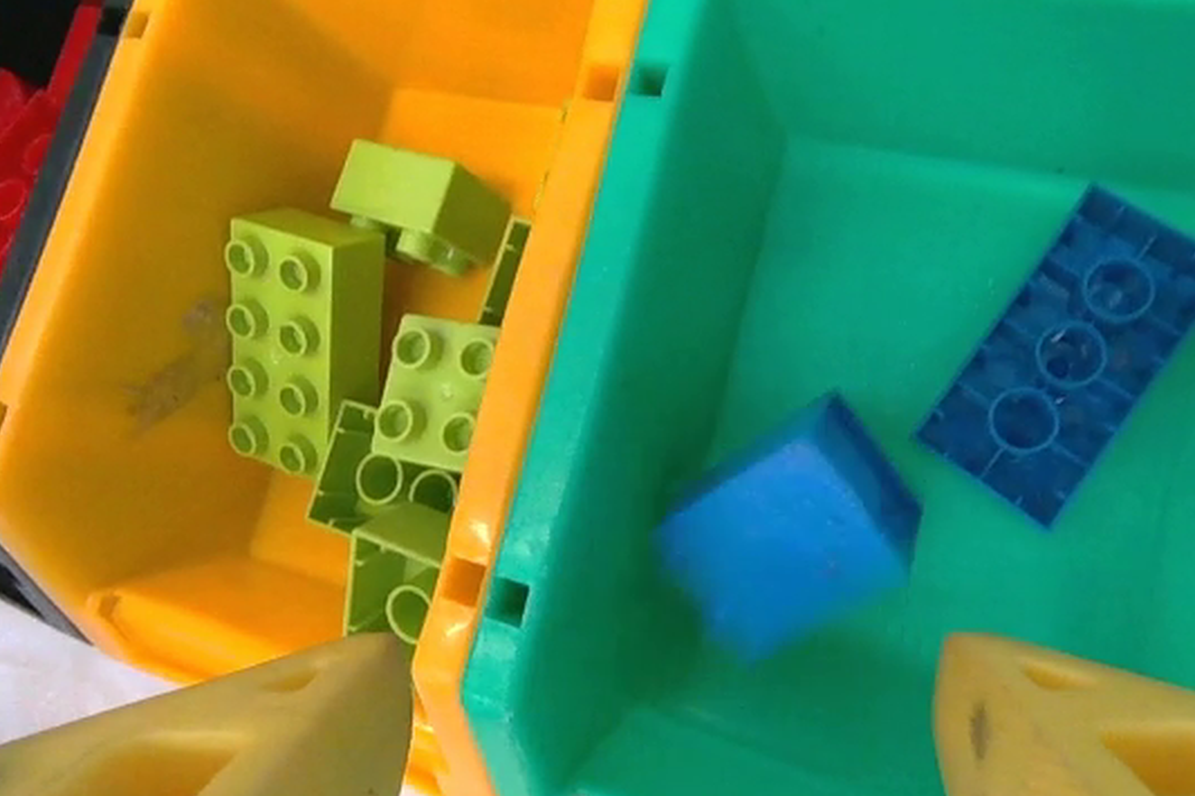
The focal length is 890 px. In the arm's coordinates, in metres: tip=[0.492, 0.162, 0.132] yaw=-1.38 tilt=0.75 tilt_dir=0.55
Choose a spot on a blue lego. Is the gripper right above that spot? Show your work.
Blue lego: pixel (1032, 413)
Spot straight below the gripper: (805, 625)
Error right in the picture ≈ 0.046 m
Error up in the picture ≈ 0.041 m
Picture right, in the arm's axes = (cos(yaw), sin(yaw)) = (cos(-1.38), sin(-1.38)) = (0.190, -0.982)
Picture up, in the arm's axes = (-sin(yaw), cos(yaw)) = (0.982, 0.190)
Move = error right × picture right + error up × picture up = 0.046 × (0.190, -0.982) + 0.041 × (0.982, 0.190) = (0.049, -0.037) m
New position = tip + move = (0.492, 0.162) + (0.049, -0.037) = (0.541, 0.125) m
Length of the move = √(0.049² + (-0.037)²) = 0.061 m
Lined up (within 0.02 m)? 0.061 ≥ 0.02, so no
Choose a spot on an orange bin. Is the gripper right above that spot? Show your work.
Orange bin: pixel (299, 23)
Spot straight below the gripper: (805, 625)
Error right in the picture ≈ -0.115 m
Error up in the picture ≈ 0.142 m
Picture right, in the arm's axes = (cos(yaw), sin(yaw)) = (cos(-1.38), sin(-1.38)) = (0.190, -0.982)
Picture up, in the arm's axes = (-sin(yaw), cos(yaw)) = (0.982, 0.190)
Move = error right × picture right + error up × picture up = -0.115 × (0.190, -0.982) + 0.142 × (0.982, 0.190) = (0.118, 0.140) m
New position = tip + move = (0.492, 0.162) + (0.118, 0.140) = (0.610, 0.302) m
Length of the move = √(0.118² + 0.140²) = 0.183 m
Lined up (within 0.02 m)? 0.183 ≥ 0.02, so no
